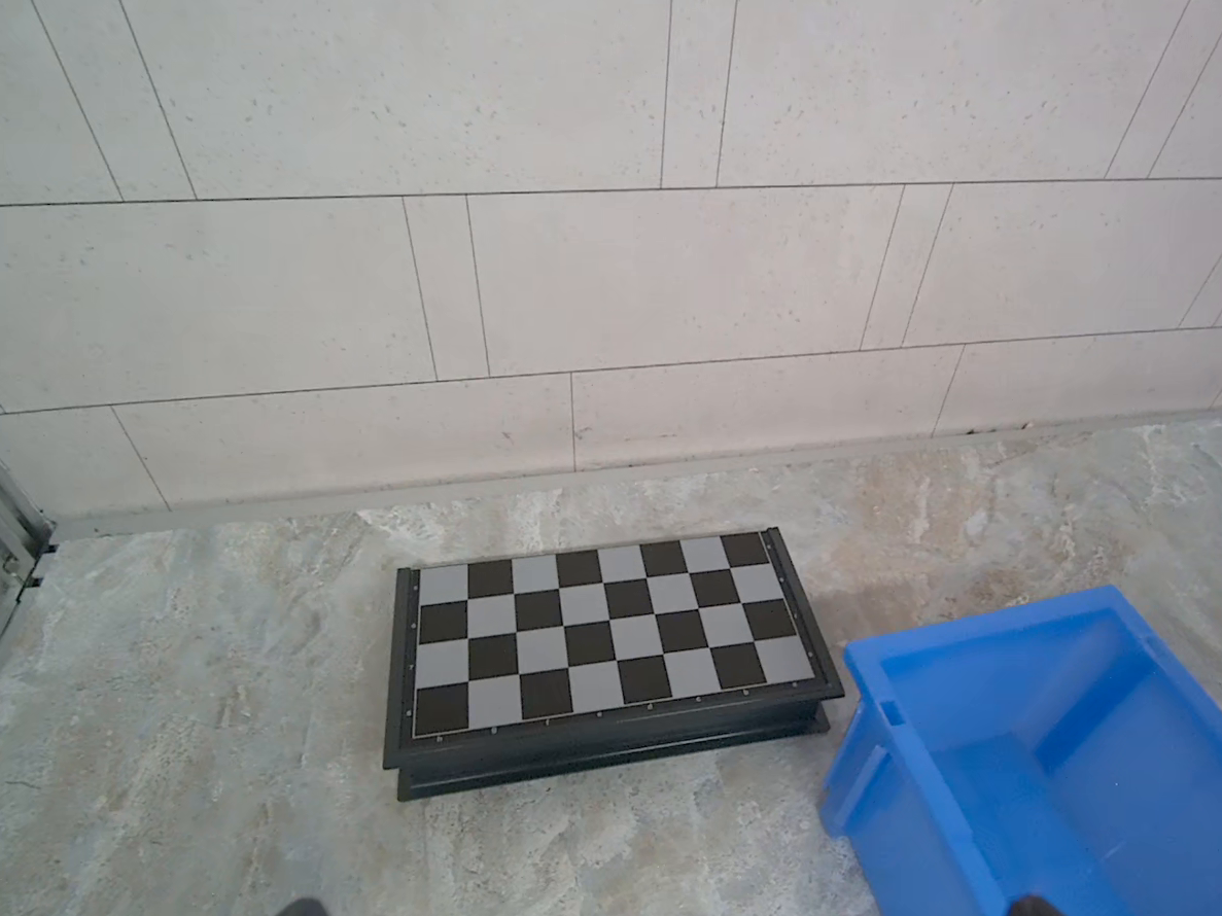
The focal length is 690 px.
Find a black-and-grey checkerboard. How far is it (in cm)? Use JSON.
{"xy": [550, 637], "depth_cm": 39.5}
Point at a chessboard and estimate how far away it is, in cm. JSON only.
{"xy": [639, 645], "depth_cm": 39.4}
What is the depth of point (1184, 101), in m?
0.471
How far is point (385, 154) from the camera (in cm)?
39.1
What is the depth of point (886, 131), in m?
0.442
